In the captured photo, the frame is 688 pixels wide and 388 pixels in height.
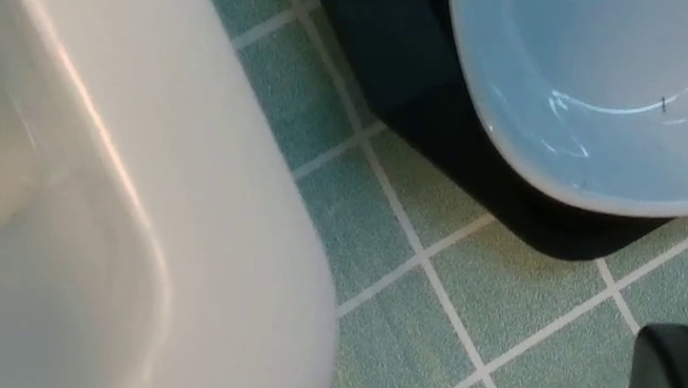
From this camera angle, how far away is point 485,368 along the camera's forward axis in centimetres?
28.1

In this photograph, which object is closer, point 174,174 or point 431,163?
point 174,174

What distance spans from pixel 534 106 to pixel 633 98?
0.118 ft

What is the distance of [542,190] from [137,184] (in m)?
0.161

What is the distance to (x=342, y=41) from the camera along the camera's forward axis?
23.8 cm

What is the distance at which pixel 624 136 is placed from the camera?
0.908 ft

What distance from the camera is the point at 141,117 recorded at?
10.8 centimetres

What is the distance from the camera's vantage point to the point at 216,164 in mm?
111

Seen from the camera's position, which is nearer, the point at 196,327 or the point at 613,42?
the point at 196,327

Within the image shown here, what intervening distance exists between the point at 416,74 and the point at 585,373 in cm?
11.1

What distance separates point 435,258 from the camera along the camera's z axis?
0.275 m

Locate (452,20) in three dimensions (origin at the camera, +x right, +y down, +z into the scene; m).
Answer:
(0.030, -0.048, 0.260)

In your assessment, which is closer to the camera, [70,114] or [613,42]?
[70,114]

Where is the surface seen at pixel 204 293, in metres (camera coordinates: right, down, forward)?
(-0.016, 0.012, 0.112)

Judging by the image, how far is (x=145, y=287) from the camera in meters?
0.112

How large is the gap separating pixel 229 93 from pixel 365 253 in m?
0.162

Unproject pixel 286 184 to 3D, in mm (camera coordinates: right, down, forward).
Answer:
(-7, -1, 114)

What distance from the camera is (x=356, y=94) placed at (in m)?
0.265

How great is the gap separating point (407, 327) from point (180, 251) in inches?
6.72

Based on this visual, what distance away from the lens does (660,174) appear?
0.269 meters

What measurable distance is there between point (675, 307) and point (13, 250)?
0.196 metres
